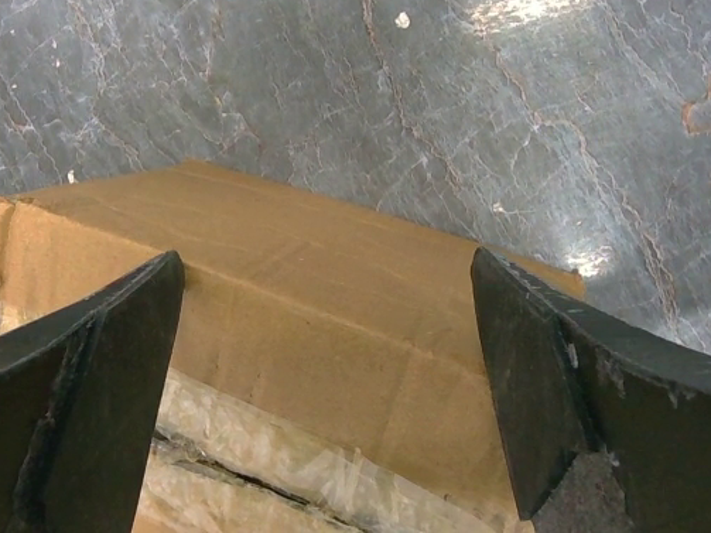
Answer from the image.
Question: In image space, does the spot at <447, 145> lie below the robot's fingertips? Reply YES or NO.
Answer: NO

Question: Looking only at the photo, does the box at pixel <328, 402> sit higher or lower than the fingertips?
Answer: lower

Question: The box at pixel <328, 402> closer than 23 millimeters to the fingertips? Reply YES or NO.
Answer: NO

